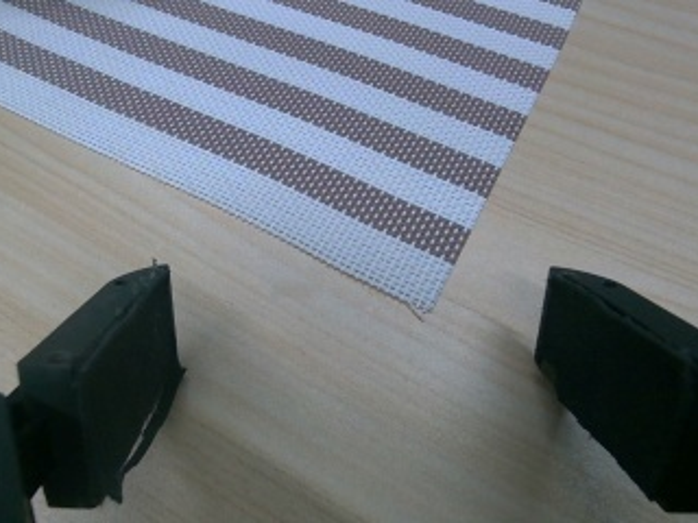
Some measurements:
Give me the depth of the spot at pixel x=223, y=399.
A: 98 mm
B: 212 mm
A
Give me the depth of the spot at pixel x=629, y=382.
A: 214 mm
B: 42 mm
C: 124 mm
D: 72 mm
D
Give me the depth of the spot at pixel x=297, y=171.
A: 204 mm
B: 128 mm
B
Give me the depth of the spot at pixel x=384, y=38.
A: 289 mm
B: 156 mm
B
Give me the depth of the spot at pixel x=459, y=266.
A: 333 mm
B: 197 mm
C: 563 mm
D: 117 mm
D
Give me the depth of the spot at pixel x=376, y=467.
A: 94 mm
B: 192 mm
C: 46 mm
A
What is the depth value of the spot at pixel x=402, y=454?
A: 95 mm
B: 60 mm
A
